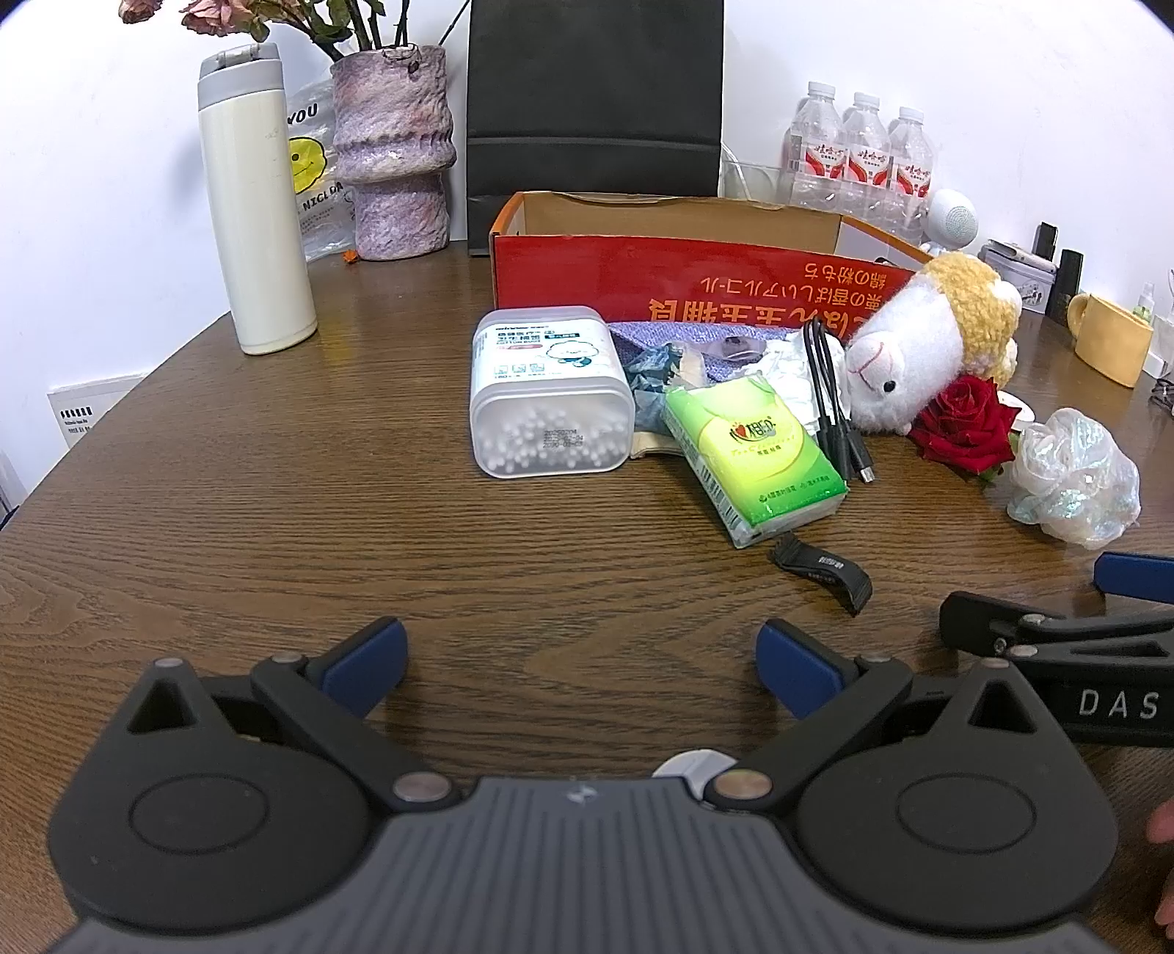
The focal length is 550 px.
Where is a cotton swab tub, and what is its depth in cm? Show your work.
Position in the image: (551, 398)
Edge pixels: (470, 397), (628, 386)
Apparent size = √((628 - 470)² + (397 - 386)²) = 158 px
Real size ≈ 6.0 cm
Depth = focal length × real size / apparent size = 550 × 6.0 / 158 = 20.9 cm
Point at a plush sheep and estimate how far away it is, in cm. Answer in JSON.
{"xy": [923, 346], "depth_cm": 21.6}
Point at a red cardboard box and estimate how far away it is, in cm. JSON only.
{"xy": [704, 274], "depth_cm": 28.6}
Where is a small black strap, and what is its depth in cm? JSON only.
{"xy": [822, 572], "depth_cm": 17.0}
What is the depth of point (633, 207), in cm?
45.8
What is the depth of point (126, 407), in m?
0.29
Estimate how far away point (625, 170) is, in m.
0.47
